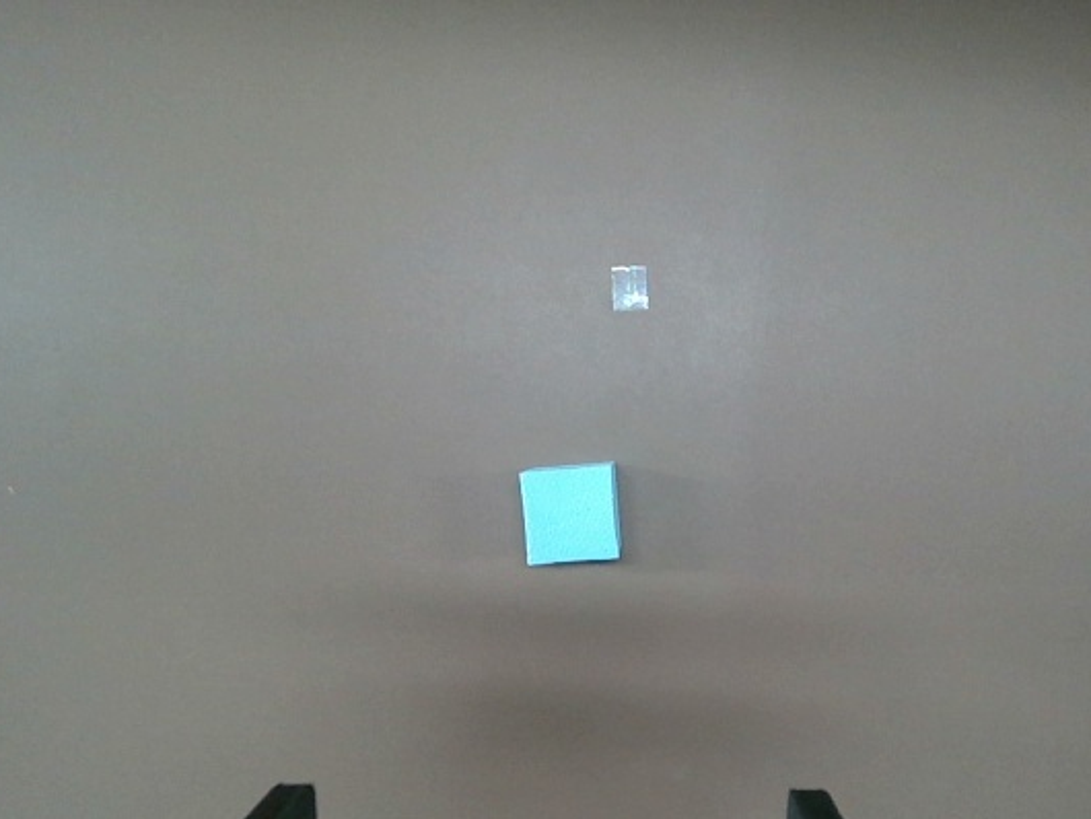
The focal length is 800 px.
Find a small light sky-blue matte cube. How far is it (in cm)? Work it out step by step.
Location: (569, 503)
Opposite edges: (567, 465), (573, 559)
Apparent size = sqrt((573 - 567)^2 + (559 - 465)^2) = 94 px
True size ≈ 6.1 cm
Distance = focal length * true size / apparent size = 800 * 6.1 / 94 = 51.9 cm
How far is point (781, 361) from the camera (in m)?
0.55
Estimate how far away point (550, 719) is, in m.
0.58
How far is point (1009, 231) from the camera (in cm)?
53.3
